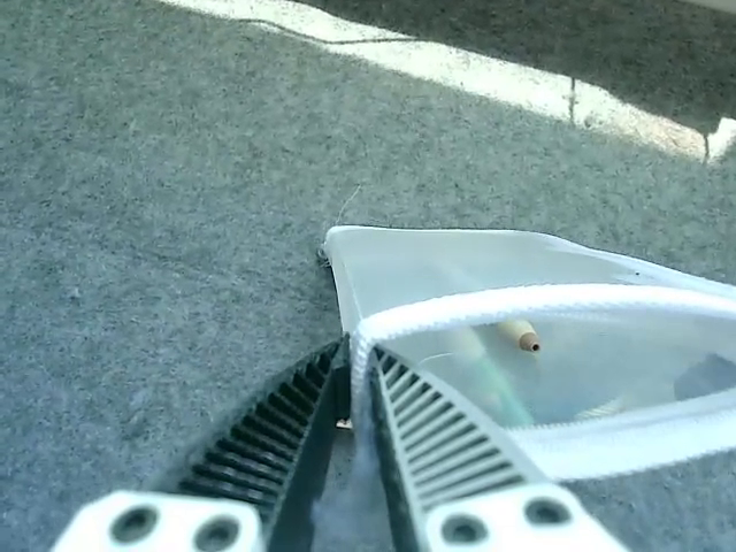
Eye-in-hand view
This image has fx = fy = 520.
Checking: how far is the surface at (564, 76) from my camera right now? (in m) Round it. roughly 0.38 meters
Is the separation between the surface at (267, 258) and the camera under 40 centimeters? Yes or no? yes
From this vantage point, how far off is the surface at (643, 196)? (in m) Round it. roughly 0.36 meters
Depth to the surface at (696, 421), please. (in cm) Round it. roughly 14 centimeters
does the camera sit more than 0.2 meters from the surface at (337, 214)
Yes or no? yes
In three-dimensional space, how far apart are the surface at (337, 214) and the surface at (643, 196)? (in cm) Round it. roughly 21 centimeters
